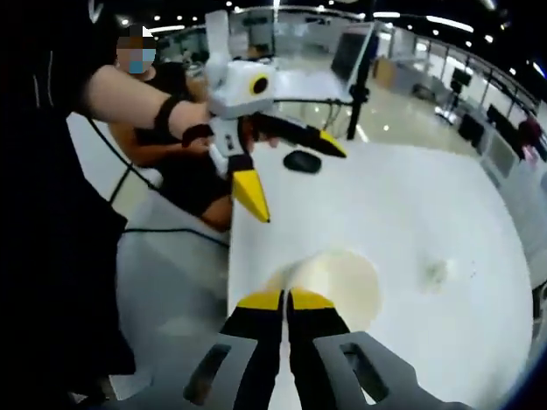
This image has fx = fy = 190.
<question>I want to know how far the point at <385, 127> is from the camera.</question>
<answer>2.270 meters</answer>
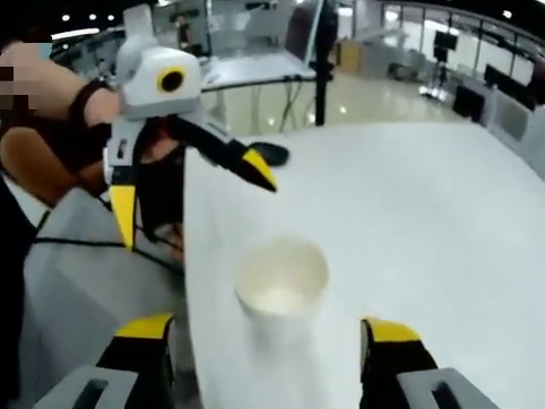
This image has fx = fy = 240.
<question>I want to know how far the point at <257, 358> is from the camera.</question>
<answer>0.210 meters</answer>
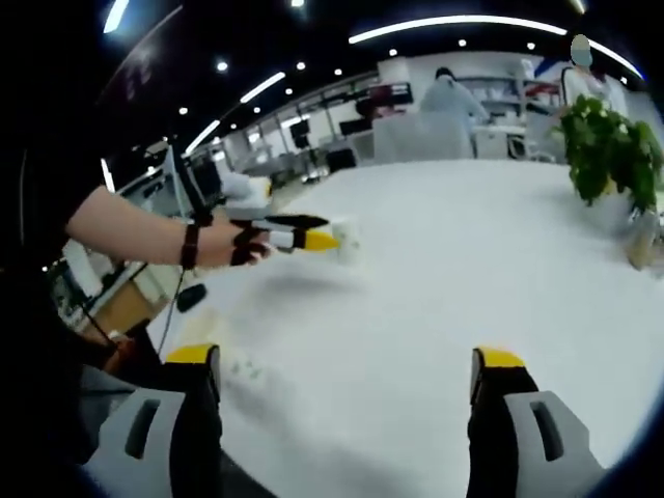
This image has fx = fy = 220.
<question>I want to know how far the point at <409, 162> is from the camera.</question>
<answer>1.009 meters</answer>
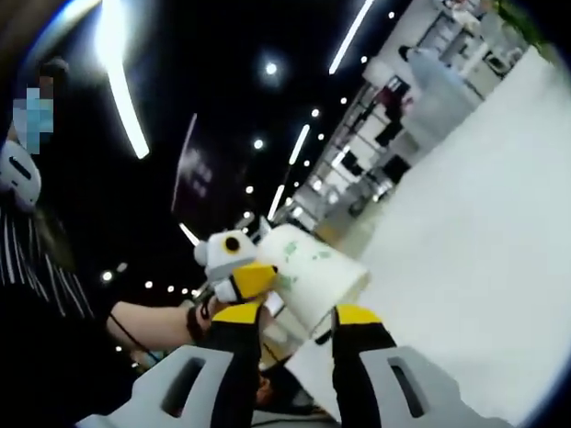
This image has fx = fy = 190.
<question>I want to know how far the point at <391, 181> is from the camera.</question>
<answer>4.350 meters</answer>
